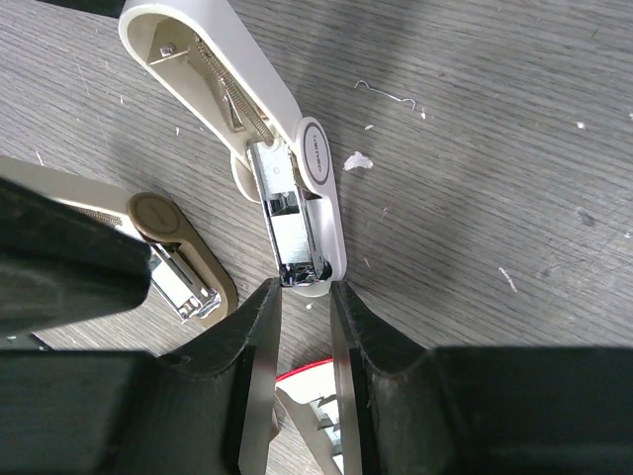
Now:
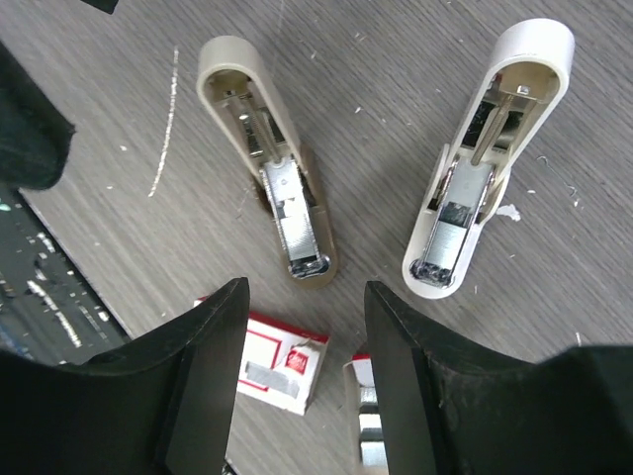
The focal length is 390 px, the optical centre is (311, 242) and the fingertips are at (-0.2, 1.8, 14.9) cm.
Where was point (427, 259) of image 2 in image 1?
[286, 260]
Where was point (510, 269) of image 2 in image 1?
[391, 225]
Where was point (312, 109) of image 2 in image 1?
[145, 151]
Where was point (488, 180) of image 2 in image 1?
[288, 155]
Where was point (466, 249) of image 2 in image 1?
[325, 229]
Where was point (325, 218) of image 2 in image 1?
[195, 251]
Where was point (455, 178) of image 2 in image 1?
[260, 166]
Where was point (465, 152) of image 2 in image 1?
[246, 137]
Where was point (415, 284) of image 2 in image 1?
[300, 287]
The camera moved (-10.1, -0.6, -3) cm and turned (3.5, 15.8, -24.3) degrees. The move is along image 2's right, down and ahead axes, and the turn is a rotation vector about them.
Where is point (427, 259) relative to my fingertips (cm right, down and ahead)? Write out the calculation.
Match in image 1: (286, 260)
Lens distortion: small
With the camera's turn undone = (286, 260) rotated by (-3.5, -15.8, 24.3) degrees = (165, 249)
Disparity in x = 165 - 427 = -262 px
Pixels from centre = 165 - 311 = -146 px
Depth = (focal length * move right - pixels from centre * move ahead) / disparity = (390 * (-10.1) - (-146) * (-3)) / (-262) = (-3939 - 438) / (-262) = -4377 / (-262) = 16.7 cm
Right of the camera = (x - centre x) * depth / focal length = (427 - 311) * 16.7 / 390 = 5.0 cm
Down from the camera = (y - centre y) * depth / focal length = (259 - 242) * 16.7 / 390 = 0.7 cm
Offset = (right, down, depth) - fingertips = (5.0, 0.7, 16.7) - (-0.2, 1.8, 14.9) = (5.2, -1.1, 1.8) cm
If I closed now, would that point be between the fingertips? no
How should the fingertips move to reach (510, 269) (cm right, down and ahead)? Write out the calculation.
Match in image 1: (391, 225)
Lens distortion: small
With the camera's turn undone = (391, 225) rotated by (-3.5, -15.8, 24.3) degrees = (280, 260)
Disparity in x = 280 - 510 = -230 px
Pixels from centre = 280 - 311 = -31 px
Depth = (focal length * move right - pixels from centre * move ahead) / disparity = (390 * (-10.1) - (-31) * (-3)) / (-230) = (-3939 - 93) / (-230) = -4032 / (-230) = 17.5 cm
Right of the camera = (x - centre x) * depth / focal length = (510 - 311) * 17.5 / 390 = 8.9 cm
Down from the camera = (y - centre y) * depth / focal length = (269 - 242) * 17.5 / 390 = 1.2 cm
Offset = (right, down, depth) - fingertips = (8.9, 1.2, 17.5) - (-0.2, 1.8, 14.9) = (9.1, -0.6, 2.6) cm
If I closed now, would that point be between the fingertips? no
